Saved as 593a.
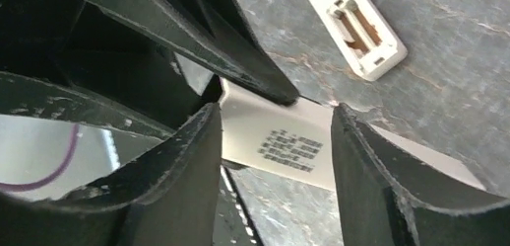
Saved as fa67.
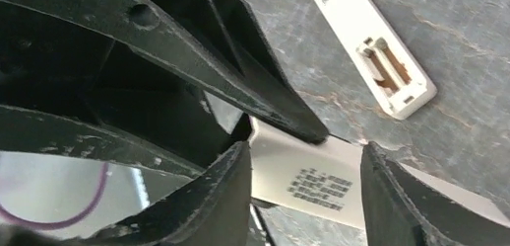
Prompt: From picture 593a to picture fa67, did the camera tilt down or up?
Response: Up.

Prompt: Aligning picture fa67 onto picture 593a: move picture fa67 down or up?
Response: Up.

